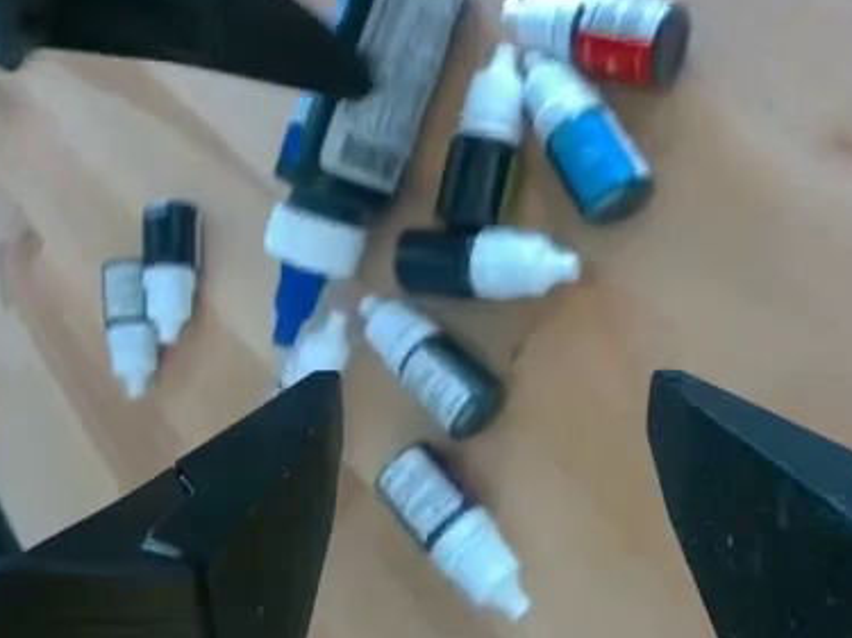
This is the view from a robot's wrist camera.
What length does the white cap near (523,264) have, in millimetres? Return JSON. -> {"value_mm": 27}
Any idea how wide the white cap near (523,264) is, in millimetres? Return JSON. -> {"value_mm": 16}
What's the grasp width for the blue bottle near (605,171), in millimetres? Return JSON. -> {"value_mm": 17}
